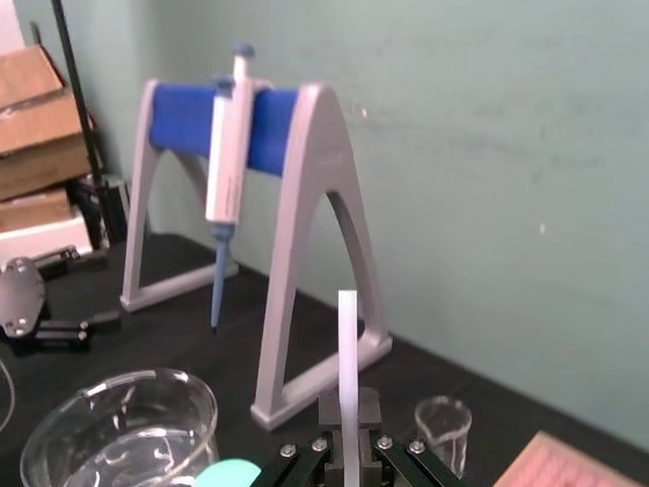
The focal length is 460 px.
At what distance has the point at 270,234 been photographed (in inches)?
42.87

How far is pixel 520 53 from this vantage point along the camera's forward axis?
1.876 ft

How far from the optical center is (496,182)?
64.9cm

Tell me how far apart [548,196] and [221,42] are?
29.89 inches

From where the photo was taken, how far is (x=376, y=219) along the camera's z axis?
836 millimetres

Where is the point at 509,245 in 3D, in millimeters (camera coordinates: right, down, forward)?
(269, 2, 666)

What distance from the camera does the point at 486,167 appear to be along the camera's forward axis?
653 mm

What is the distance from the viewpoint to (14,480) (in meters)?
0.349

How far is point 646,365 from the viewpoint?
58.3 centimetres

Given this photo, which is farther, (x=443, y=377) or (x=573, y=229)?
(x=573, y=229)

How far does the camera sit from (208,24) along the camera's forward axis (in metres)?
1.017

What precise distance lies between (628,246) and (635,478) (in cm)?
31.5

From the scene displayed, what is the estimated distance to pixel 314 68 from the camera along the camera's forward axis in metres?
0.827

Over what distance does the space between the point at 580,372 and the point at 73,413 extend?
0.647 meters

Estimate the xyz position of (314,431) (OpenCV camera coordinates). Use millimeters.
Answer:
(-8, 159, 387)

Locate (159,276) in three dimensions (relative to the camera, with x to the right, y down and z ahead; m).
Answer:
(-0.245, 0.049, 0.673)

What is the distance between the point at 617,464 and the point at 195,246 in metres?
0.628

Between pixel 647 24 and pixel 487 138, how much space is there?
0.214 m

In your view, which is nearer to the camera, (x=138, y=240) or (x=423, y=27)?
(x=138, y=240)

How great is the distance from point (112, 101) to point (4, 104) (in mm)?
337

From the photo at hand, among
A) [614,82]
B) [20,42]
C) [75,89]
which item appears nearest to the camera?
[614,82]

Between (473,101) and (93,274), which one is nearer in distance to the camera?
(473,101)

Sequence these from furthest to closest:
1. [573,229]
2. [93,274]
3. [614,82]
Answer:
[93,274] → [573,229] → [614,82]
